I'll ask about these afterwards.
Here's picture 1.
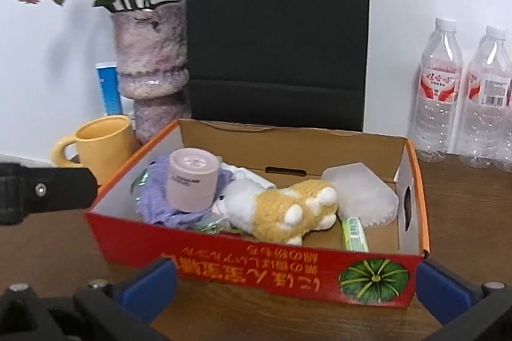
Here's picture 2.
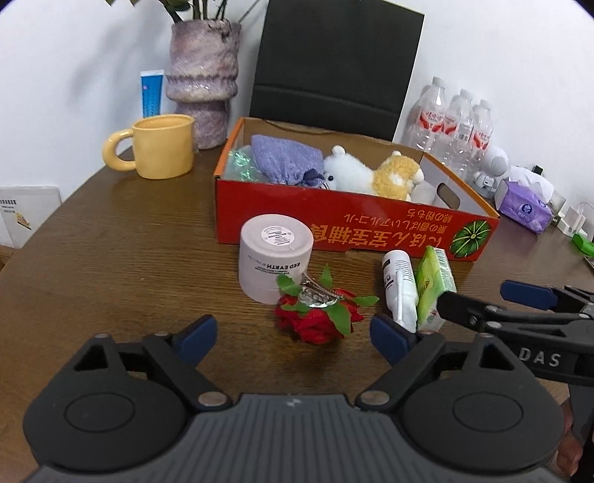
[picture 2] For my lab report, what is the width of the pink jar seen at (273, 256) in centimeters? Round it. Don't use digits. five centimetres
